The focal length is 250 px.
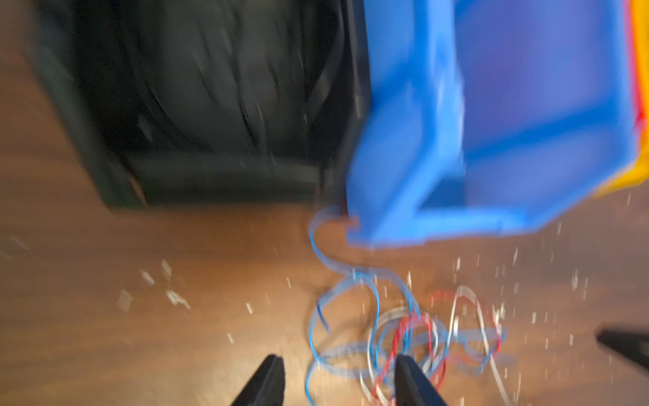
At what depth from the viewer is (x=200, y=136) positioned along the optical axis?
16.8 cm

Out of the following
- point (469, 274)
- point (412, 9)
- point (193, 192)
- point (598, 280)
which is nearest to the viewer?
point (412, 9)

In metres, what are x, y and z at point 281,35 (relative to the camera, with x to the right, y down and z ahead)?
(-0.031, -0.113, 0.192)

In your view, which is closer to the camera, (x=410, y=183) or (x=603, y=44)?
(x=410, y=183)

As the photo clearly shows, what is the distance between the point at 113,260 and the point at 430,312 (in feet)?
0.772

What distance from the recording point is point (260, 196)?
147 millimetres

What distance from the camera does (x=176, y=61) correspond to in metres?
0.168

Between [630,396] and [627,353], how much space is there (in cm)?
33.7

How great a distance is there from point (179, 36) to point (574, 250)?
46.3cm

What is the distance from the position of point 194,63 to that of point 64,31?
88 millimetres

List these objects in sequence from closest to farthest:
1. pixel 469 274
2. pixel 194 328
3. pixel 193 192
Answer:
pixel 193 192, pixel 194 328, pixel 469 274

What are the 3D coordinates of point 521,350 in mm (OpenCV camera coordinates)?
(216, 150, 257)

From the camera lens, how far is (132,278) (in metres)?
0.150

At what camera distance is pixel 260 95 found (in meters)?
0.183

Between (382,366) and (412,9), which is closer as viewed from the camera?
(412,9)

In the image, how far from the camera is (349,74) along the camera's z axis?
4.87 inches

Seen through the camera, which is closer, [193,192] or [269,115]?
[193,192]

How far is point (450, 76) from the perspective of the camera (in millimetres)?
94

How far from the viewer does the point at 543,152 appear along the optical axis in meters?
0.179

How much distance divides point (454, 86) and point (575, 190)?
14.0cm

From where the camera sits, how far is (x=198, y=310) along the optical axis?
0.521 ft

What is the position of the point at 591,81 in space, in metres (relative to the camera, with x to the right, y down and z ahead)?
(0.168, -0.072, 0.155)
